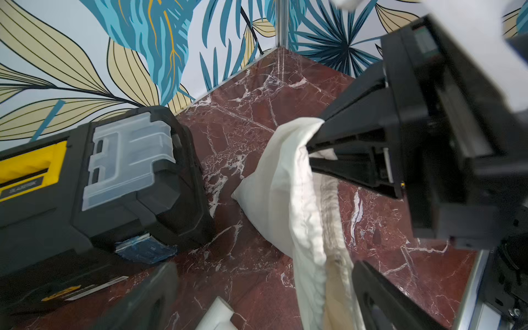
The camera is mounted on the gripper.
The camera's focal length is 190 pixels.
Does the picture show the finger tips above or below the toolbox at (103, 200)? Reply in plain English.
The finger tips appear below the toolbox at (103, 200) in the picture.

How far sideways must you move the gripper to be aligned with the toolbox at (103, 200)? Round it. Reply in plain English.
Looks like 7 in to the left.

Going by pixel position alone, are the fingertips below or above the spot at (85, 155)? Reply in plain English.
The fingertips appear below the spot at (85, 155) in the camera image.

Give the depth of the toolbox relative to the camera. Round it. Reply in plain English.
8 in from the camera.

